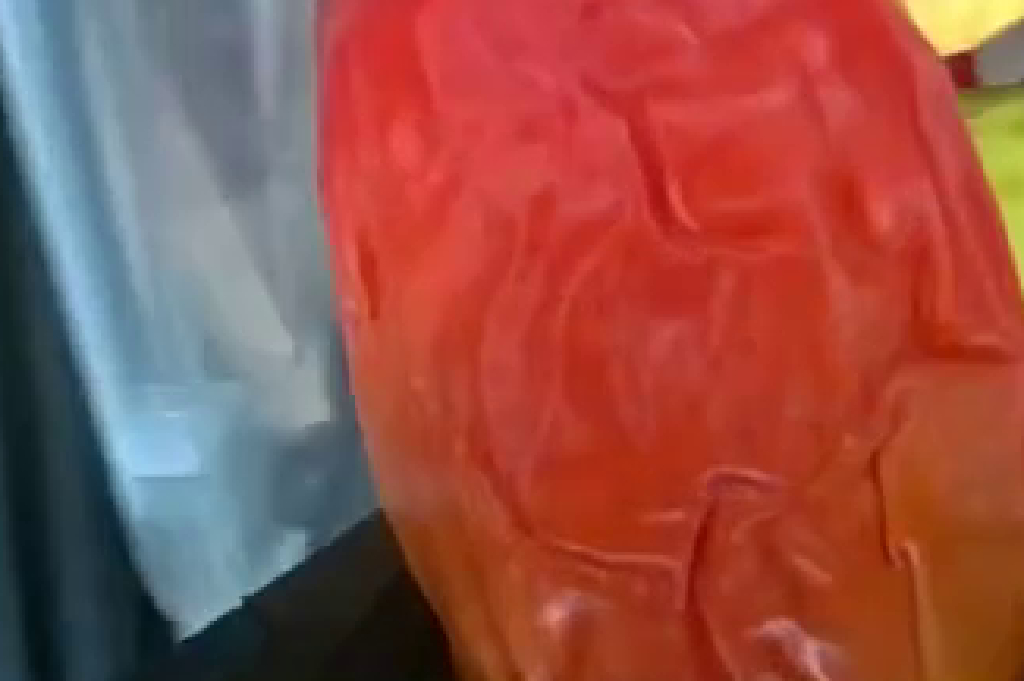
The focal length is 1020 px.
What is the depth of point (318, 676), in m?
0.064
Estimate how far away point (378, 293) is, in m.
0.075
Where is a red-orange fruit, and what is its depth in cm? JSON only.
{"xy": [683, 396], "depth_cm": 7.2}
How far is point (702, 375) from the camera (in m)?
0.072
